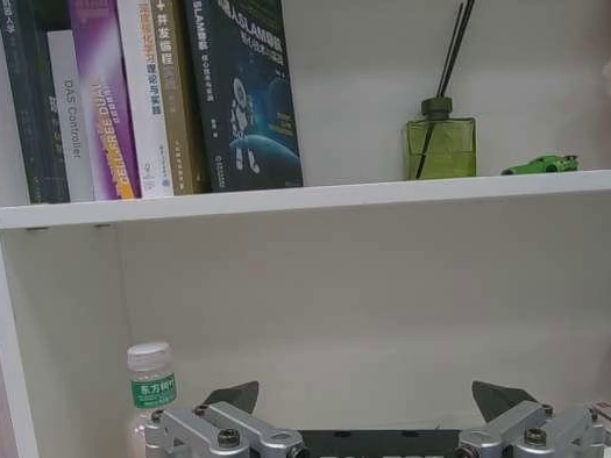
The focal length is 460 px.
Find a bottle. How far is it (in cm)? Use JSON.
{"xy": [440, 142], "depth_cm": 60.0}
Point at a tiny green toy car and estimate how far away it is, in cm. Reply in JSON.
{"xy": [548, 163], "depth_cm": 45.8}
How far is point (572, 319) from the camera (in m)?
0.691
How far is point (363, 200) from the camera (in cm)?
30.2
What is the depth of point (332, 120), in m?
0.619
